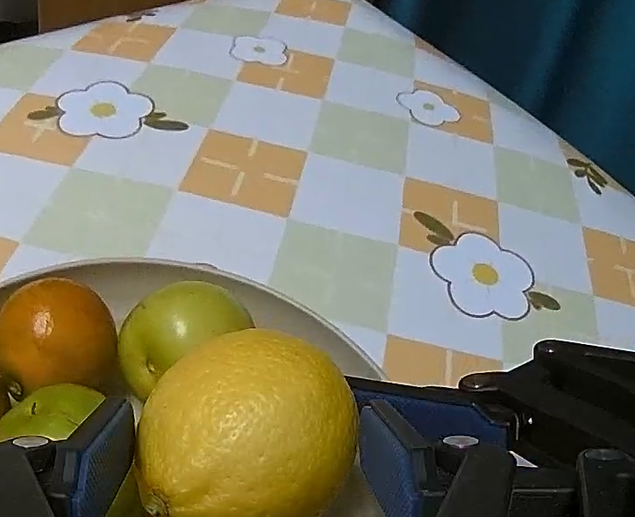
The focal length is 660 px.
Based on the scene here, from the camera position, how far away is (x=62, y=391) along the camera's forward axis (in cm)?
17.4

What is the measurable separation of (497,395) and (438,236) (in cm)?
17.3

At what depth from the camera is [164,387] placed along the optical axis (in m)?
0.152

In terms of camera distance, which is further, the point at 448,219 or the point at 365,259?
the point at 448,219

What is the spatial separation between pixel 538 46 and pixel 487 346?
354mm

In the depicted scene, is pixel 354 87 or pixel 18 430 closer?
pixel 18 430

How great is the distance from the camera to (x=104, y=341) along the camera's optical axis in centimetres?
20.1

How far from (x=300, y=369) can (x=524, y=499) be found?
0.226 feet

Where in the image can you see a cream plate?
(167, 273)

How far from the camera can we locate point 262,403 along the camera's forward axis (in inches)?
5.68

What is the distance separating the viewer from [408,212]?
33.4 centimetres

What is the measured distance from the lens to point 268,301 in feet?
0.792

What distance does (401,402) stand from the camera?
0.543ft

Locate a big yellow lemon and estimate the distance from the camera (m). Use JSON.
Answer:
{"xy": [251, 437], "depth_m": 0.139}

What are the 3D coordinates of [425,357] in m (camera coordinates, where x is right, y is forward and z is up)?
(0.046, 0.273, -0.041)

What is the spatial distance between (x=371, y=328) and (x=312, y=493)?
0.139 m

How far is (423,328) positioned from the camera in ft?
0.931

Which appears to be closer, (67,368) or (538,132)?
(67,368)

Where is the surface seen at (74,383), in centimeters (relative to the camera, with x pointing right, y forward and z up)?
(-7.5, 19.2, -3.9)
